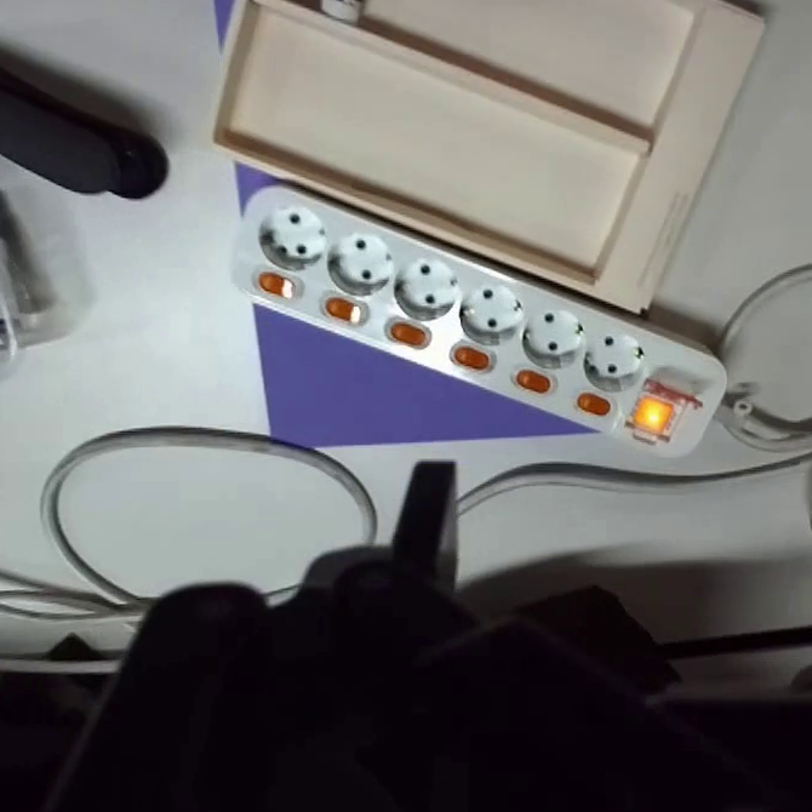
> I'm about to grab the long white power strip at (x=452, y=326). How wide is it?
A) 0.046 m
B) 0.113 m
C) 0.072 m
C)
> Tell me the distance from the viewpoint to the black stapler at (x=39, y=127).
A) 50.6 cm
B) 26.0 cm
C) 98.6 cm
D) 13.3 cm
A)
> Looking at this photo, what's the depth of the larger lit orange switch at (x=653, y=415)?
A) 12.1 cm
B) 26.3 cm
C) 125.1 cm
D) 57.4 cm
D)
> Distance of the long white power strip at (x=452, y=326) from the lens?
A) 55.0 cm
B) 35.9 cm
A)
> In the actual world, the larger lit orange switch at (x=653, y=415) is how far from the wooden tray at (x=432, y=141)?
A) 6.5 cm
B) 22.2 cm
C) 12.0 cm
B)
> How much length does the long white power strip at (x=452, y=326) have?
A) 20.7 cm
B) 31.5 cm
B)
